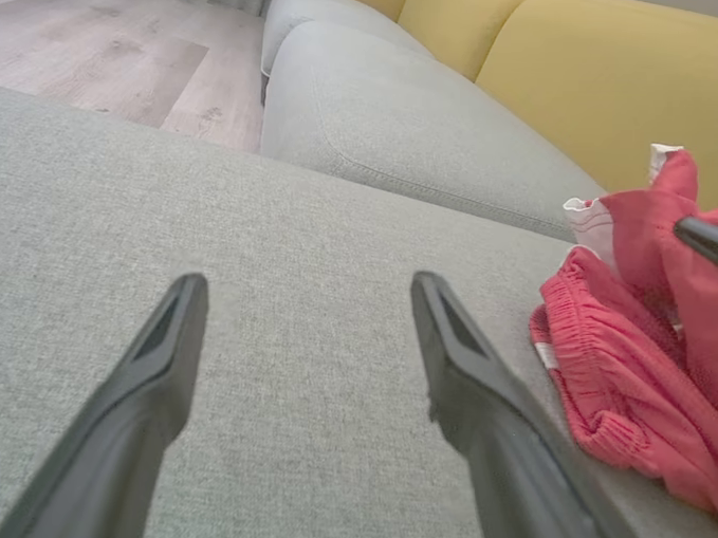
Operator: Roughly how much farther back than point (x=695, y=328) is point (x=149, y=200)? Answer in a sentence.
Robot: Point (x=149, y=200) is 4.7 cm farther back.
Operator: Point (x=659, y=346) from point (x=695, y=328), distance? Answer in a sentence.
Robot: I get 2.0 cm.
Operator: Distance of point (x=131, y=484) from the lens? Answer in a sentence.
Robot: It's about 6.6 cm away.
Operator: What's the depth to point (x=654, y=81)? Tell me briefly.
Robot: Roughly 97.4 cm.
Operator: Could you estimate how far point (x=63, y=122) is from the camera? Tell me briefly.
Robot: Estimated at 34.7 cm.
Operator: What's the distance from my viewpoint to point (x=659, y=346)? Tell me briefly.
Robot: Maybe 25.5 cm.
